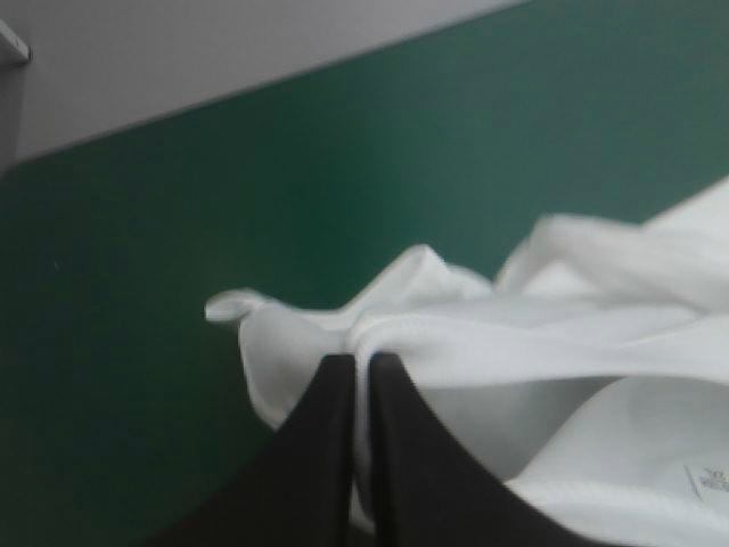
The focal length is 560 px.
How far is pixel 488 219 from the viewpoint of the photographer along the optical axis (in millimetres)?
412

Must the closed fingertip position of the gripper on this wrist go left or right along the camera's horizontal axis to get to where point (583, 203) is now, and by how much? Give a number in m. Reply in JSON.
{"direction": "right", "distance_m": 0.156}

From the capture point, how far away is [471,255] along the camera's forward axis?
0.404 m

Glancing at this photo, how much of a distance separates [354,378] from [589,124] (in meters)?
0.381

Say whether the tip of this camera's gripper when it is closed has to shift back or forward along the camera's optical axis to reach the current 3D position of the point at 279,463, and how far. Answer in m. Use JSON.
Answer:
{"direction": "back", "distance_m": 0.044}

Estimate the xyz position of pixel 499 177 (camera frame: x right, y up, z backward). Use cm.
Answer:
(10.5, 5.1, -42.4)

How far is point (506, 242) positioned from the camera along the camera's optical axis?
1.317 ft

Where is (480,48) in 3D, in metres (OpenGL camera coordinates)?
(0.101, 0.166, -0.478)

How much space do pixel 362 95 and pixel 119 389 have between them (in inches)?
12.08

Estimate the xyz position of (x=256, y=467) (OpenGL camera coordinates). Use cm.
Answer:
(-1.4, -3.0, -7.6)

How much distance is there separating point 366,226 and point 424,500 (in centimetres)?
36.9

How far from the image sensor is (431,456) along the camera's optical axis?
7.8 centimetres

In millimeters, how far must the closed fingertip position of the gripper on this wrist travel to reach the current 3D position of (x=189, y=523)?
61

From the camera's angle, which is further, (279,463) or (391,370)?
(391,370)

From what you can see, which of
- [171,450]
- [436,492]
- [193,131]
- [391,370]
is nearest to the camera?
[436,492]

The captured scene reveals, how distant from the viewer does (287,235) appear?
0.447 metres

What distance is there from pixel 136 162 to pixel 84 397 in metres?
0.210

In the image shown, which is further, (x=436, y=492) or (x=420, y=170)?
(x=420, y=170)

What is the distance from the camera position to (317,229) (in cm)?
44.3

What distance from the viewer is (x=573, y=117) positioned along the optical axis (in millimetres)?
429

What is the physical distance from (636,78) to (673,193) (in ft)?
0.330

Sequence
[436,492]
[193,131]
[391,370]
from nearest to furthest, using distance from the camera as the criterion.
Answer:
[436,492]
[391,370]
[193,131]

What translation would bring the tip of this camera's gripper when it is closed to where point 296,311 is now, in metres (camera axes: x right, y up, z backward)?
(-0.048, -0.018, -0.297)

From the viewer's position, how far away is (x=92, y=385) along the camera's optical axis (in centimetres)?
43.3

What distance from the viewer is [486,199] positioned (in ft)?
1.374

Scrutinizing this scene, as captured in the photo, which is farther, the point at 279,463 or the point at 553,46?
the point at 553,46
